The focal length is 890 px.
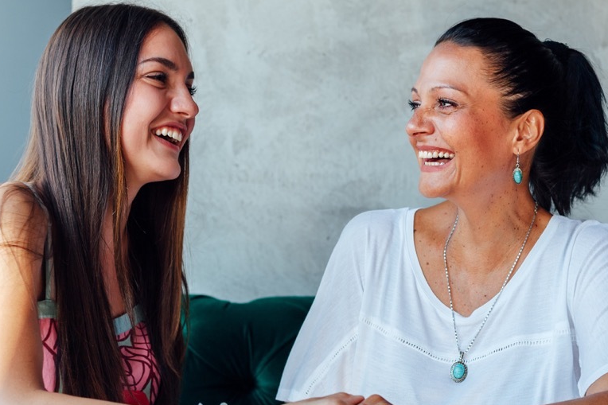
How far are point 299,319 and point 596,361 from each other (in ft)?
2.16

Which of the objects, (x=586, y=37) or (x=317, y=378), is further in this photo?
(x=586, y=37)

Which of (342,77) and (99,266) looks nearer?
(99,266)

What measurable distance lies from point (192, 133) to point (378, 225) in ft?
1.80

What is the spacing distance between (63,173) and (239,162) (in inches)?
29.6

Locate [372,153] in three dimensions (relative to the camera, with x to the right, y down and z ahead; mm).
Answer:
(167, -121, 2188)

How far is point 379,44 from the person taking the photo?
86.0 inches

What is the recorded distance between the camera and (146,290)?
165 centimetres

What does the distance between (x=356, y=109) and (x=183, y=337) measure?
2.52 ft

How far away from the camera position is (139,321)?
1595 millimetres

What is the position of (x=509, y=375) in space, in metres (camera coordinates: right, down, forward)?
(0.39, 0.32, 1.65)

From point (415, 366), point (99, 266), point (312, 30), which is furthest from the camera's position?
point (312, 30)

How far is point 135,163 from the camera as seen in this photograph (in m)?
1.54

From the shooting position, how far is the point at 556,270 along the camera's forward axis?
1.71m

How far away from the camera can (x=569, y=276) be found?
168cm

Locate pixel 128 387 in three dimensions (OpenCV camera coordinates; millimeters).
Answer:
(-287, 303, 1463)

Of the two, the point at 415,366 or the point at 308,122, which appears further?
the point at 308,122

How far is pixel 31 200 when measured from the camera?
135 centimetres

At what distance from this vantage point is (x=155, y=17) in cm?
158

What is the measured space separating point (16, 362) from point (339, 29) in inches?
50.9

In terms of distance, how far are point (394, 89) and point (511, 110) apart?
0.43 metres

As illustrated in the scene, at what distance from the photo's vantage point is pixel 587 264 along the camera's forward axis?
166 cm

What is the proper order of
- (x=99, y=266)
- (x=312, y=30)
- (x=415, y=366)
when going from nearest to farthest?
(x=99, y=266) < (x=415, y=366) < (x=312, y=30)
